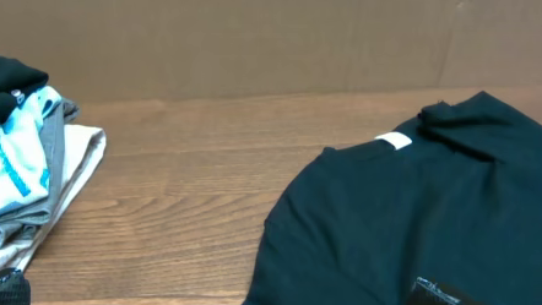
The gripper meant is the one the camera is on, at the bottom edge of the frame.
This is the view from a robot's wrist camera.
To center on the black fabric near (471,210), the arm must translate right.
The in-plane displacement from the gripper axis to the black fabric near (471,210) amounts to 232 millimeters right and 139 millimeters down.
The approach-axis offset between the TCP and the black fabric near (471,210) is 235 millimeters.
